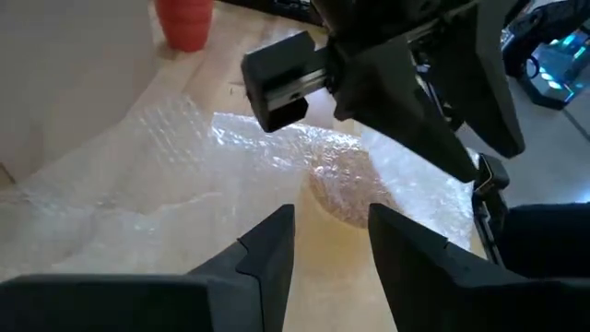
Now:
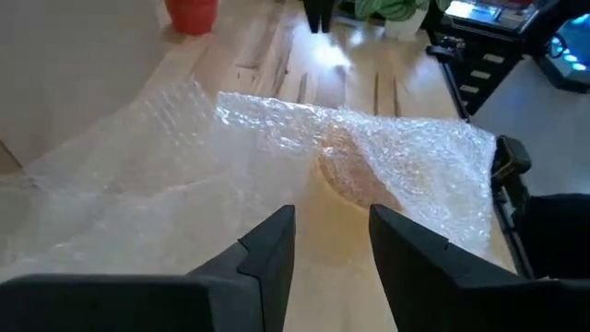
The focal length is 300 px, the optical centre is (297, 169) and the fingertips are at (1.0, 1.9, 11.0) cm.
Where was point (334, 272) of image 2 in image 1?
[326, 287]
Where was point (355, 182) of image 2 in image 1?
[344, 200]
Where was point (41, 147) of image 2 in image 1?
[36, 163]
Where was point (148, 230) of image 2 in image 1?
[143, 248]
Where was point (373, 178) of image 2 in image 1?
[361, 196]
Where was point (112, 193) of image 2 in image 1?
[107, 209]
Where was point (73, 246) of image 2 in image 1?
[68, 265]
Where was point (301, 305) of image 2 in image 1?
[295, 319]
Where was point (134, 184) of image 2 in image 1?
[128, 201]
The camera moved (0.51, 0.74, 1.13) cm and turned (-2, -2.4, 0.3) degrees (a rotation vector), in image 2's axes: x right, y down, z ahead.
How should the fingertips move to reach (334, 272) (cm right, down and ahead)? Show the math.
In image 1: (326, 287)
Lens distortion: small
With the camera's turn undone = (326, 287) rotated by (2, 2.4, -0.3) degrees = (339, 275)
Parallax in x = 339 - 334 = 5 px, too small to triangulate
Depth ≈ 27.6 cm
Right of the camera ≈ 3.5 cm
Down from the camera ≈ 9.6 cm
Offset = (right, down, depth) - fingertips = (3.5, 9.6, 27.6) - (1.0, 1.9, 11.0) = (2.5, 7.7, 16.6) cm
If I closed now, would that point be between the fingertips? no
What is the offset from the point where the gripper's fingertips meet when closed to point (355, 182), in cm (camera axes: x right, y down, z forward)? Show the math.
In image 1: (344, 200)
Lens distortion: small
With the camera's turn undone = (344, 200) rotated by (2, 2.4, -0.3) degrees = (357, 189)
Parallax in y = 189 - 182 = 7 px, too small to triangulate
Depth ≈ 22.7 cm
Right of the camera = (x - centre x) × depth / focal length = (355 - 297) × 22.7 / 300 = 4.4 cm
Down from the camera = (y - centre y) × depth / focal length = (182 - 169) × 22.7 / 300 = 1.0 cm
Offset = (right, down, depth) - fingertips = (4.4, 1.0, 22.7) - (1.0, 1.9, 11.0) = (3.4, -0.9, 11.7) cm
If I closed now, would that point be between the fingertips? no
